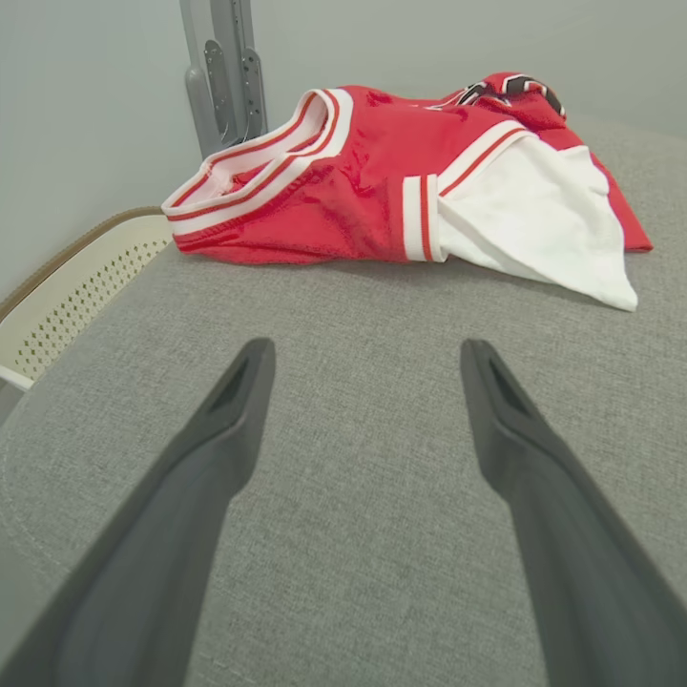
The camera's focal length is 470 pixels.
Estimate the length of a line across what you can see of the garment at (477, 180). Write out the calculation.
True size ≈ 25.7 cm
Edges: (226, 150), (622, 198)
Apparent size = √((622 - 226)² + (198 - 150)²) = 399 px
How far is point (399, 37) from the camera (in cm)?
71.6
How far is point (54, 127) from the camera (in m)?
0.523
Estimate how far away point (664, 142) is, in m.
0.384
